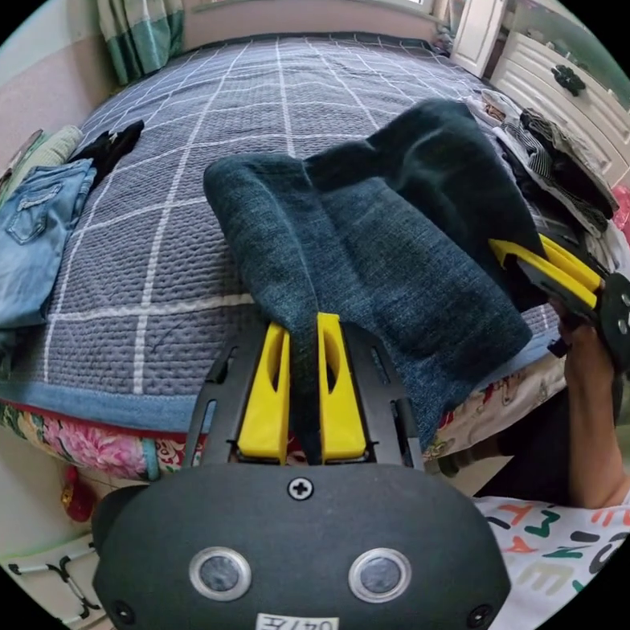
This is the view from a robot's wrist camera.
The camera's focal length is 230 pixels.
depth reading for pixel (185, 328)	211 millimeters
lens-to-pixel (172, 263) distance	233 millimeters
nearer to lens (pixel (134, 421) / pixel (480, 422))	Pixel (134, 421)
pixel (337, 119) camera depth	370 millimeters
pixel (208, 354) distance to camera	206 millimeters
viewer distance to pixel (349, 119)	374 millimeters
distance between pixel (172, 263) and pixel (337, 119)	439 millimeters
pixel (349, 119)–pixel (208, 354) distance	521 millimeters
